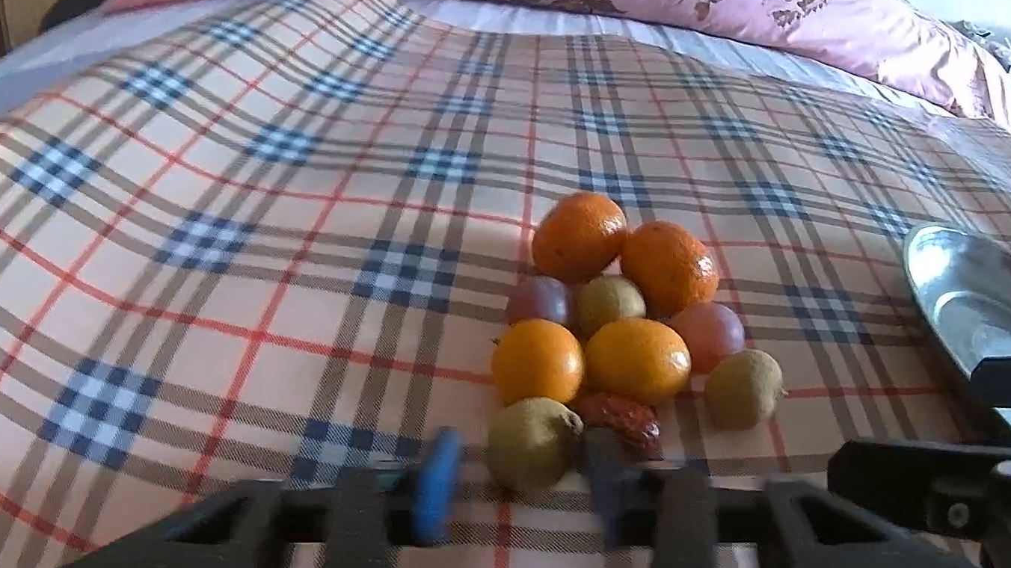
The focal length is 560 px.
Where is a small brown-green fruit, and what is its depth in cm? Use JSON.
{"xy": [741, 391], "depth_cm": 18.2}
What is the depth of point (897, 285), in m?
0.268
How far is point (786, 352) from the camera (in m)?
0.222
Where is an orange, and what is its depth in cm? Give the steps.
Position in the image: (579, 239)
Edges: (551, 211), (606, 266)
Apparent span = √((606 - 551)² + (266 - 211)²) = 78 px
Real span ≈ 3.3 cm
Depth = focal length × real span / apparent span = 560 × 3.3 / 78 = 23.7 cm
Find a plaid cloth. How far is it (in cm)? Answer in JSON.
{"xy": [247, 249], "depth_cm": 23.2}
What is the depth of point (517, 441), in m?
0.144
